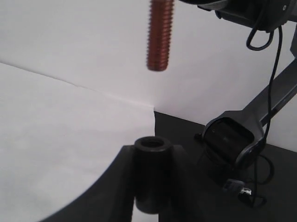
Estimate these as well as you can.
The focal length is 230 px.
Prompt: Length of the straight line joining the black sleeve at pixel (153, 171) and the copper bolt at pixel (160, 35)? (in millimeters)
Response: 59

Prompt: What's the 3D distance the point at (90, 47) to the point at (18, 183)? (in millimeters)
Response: 420

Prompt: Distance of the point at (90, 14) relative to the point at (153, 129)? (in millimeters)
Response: 362

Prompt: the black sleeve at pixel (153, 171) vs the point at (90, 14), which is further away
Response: point at (90, 14)

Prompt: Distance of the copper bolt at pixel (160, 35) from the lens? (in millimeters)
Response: 90

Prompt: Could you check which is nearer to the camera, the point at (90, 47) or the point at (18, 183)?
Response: point at (18, 183)

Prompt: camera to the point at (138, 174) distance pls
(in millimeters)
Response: 106

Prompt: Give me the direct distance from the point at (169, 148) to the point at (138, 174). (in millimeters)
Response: 19

